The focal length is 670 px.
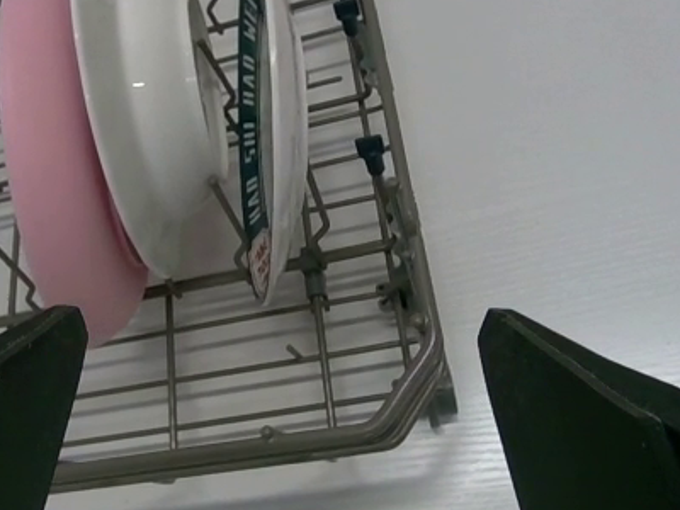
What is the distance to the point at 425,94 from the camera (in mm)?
446

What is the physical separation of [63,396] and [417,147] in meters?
0.33

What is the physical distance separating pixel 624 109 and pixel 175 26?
11.09 inches

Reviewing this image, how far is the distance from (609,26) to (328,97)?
0.614 ft

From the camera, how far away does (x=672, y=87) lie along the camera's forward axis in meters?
0.41

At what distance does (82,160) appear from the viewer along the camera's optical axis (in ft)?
0.80

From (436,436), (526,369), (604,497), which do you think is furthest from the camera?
(436,436)

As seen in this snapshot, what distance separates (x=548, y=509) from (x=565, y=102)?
353 mm

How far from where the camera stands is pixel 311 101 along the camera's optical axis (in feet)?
1.51

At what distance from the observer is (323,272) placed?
0.39 m

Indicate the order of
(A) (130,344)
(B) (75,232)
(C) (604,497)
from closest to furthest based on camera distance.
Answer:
(C) (604,497) < (B) (75,232) < (A) (130,344)

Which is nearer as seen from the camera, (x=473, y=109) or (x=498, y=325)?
(x=498, y=325)

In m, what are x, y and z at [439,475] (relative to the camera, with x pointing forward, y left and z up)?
(0.360, -0.051, -0.115)

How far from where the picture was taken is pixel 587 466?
102mm

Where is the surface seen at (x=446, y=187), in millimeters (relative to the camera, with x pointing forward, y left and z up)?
(419, -65, 42)

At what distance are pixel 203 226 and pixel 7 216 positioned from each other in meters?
0.16

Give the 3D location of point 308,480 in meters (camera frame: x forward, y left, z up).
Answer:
(0.371, 0.018, -0.123)

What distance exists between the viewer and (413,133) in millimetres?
437

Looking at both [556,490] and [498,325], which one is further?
[498,325]

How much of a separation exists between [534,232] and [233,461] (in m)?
0.23

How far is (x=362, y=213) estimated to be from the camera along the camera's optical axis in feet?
1.39

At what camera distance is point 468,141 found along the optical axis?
42.7 centimetres

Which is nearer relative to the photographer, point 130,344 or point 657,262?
point 657,262
